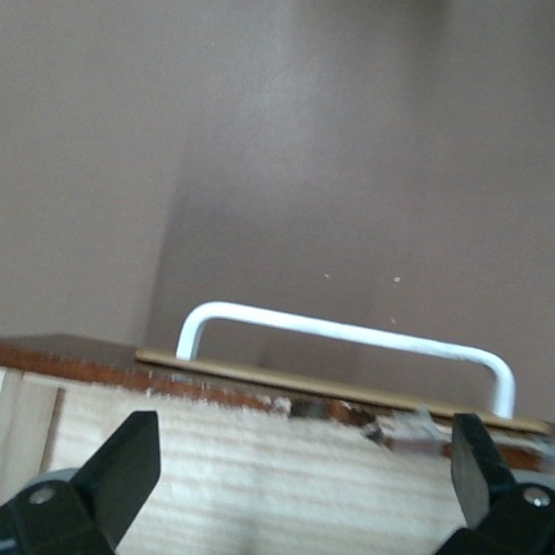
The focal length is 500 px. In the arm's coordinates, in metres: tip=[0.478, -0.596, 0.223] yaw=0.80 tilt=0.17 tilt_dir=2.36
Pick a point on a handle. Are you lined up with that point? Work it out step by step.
Handle: at (208, 311)
Going straight down, the gripper lands at: (312, 407)
Error right in the image ~ -0.054 m
Error up in the image ~ 0.041 m
Image right, in the arm's axes = (cos(yaw), sin(yaw)) = (cos(0.80), sin(0.80)) = (0.697, 0.717)
Image up, in the arm's axes = (-sin(yaw), cos(yaw)) = (-0.717, 0.697)
Move = error right * image right + error up * image up = -0.054 * (0.697, 0.717) + 0.041 * (-0.717, 0.697) = (-0.067, -0.010) m
Goal = tip + move = (0.478, -0.596) + (-0.067, -0.010) = (0.411, -0.606) m
Distance to move = sqrt((-0.067)**2 + (-0.010)**2) = 0.068 m
Lined up (within 0.02 m)? 0.068 >= 0.02, so no
